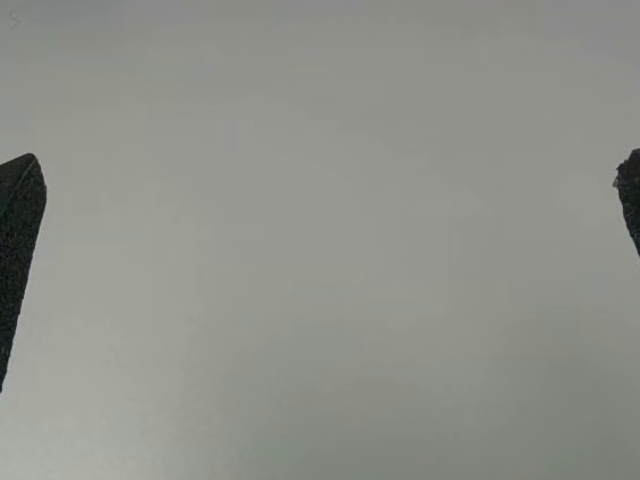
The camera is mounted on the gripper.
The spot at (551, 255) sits 29.9 centimeters from the camera.
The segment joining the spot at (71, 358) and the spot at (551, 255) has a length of 18.9 centimeters.
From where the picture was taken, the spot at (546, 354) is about 26.5 centimeters away.
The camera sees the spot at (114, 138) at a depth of 34.9 centimeters.
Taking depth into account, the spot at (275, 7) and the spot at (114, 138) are 14.9 centimeters apart.
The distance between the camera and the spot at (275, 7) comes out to 43.9 centimeters.
